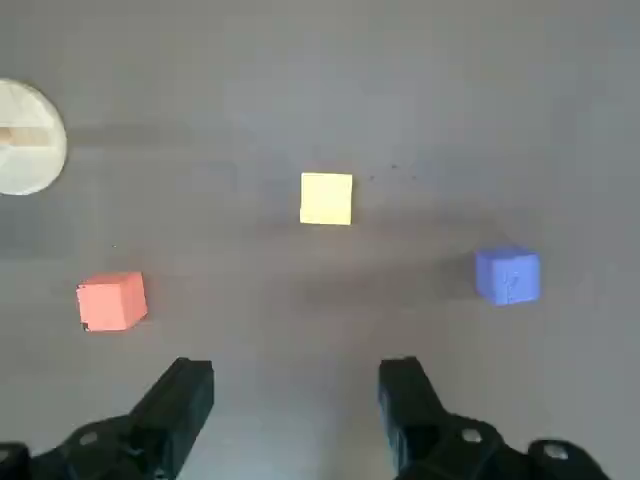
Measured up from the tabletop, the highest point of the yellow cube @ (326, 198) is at 6.2 cm.
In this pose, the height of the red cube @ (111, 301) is 6.9 cm.
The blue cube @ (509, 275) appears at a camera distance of 47.2 cm.
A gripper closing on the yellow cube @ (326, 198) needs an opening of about 6.0 cm.
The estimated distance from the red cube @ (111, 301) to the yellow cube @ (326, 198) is 30.3 cm.
